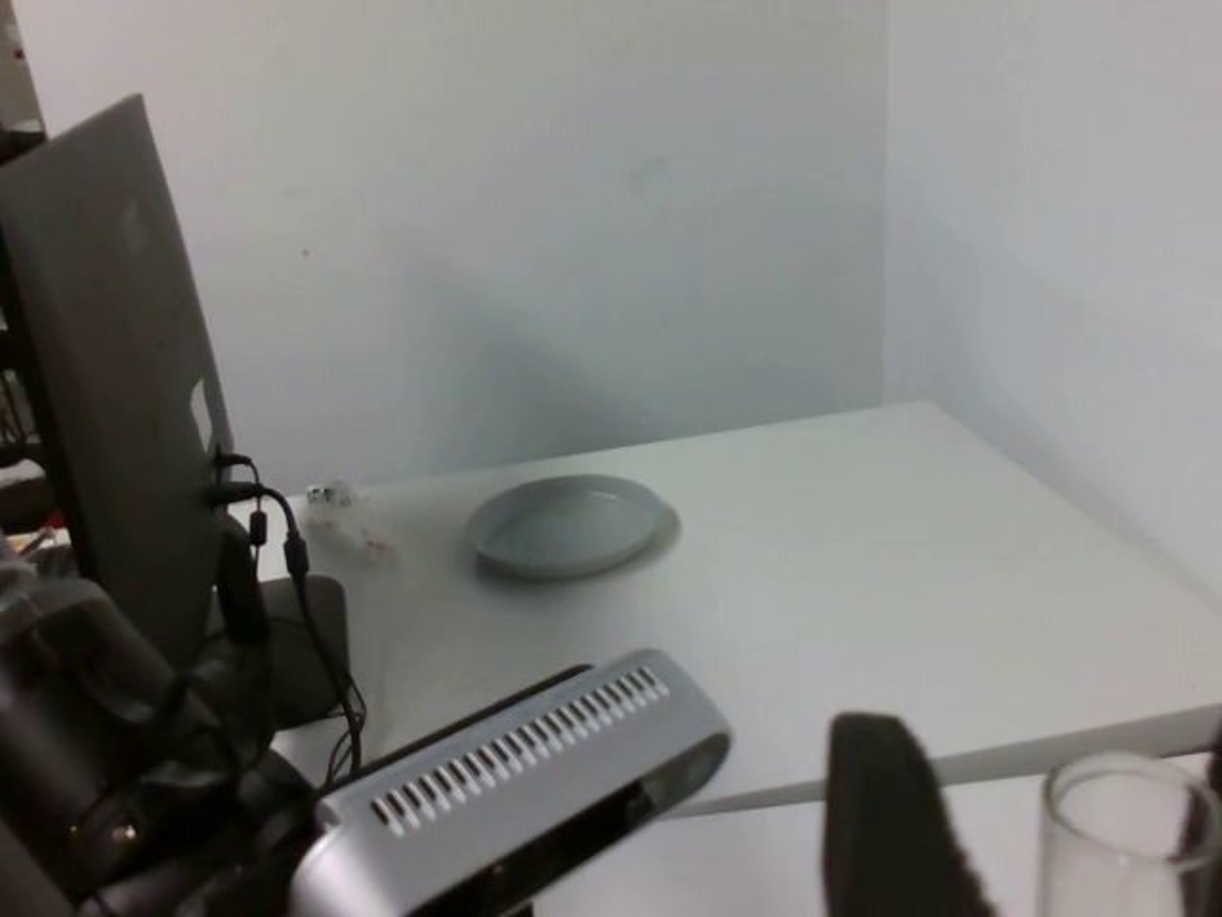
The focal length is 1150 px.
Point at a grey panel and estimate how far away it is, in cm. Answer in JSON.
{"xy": [115, 383], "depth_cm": 58.3}
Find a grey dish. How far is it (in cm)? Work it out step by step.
Position in the image: (569, 526)
Opposite edges: (468, 544), (673, 510)
Span in pixels = sqrt((673 - 468)**2 + (544 - 510)**2) = 208 px
Real span ~ 16.9 cm
Depth = focal length * real span / span in pixels = 1150 * 16.9 / 208 = 93.4 cm
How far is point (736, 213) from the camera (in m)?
1.144
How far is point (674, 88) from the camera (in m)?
1.087
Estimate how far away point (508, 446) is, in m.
1.237
